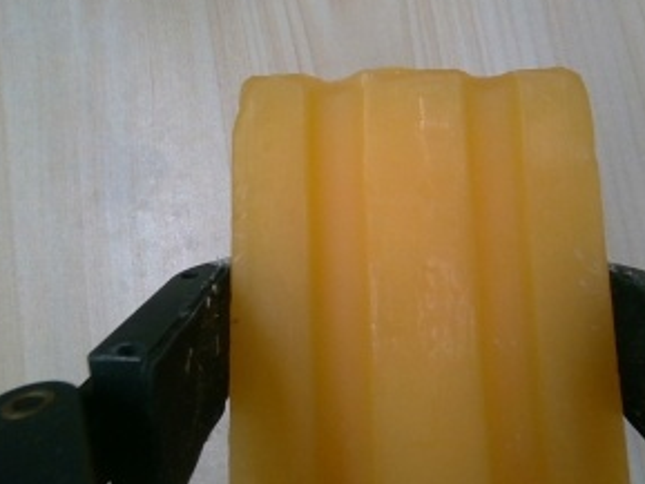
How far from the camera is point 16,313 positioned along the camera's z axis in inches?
7.27

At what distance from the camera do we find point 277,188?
0.100 meters

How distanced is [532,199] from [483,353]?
0.032 meters

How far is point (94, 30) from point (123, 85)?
0.027m

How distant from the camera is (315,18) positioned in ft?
0.631

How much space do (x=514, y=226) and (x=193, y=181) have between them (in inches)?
5.04

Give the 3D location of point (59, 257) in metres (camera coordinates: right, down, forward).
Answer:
(-0.096, 0.006, 0.187)

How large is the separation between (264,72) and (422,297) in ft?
0.433

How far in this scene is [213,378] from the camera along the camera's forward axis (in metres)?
0.085

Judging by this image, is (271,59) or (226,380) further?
(271,59)

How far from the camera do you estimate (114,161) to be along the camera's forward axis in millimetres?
191

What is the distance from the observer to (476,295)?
0.091 metres

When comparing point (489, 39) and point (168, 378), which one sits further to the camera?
point (489, 39)

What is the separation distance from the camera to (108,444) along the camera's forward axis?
69 millimetres

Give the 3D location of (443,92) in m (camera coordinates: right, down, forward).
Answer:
(0.025, -0.030, 0.097)

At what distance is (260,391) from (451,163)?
2.30 inches

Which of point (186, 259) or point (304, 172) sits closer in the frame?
point (304, 172)

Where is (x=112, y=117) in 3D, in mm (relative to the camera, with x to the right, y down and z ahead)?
(-79, -48, 194)

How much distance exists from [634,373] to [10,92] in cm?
22.6

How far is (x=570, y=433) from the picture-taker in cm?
8.2

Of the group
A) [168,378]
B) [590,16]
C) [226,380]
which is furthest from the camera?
[590,16]

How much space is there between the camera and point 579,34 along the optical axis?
0.594 ft

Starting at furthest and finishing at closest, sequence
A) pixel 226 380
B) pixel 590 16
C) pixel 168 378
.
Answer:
pixel 590 16 → pixel 226 380 → pixel 168 378
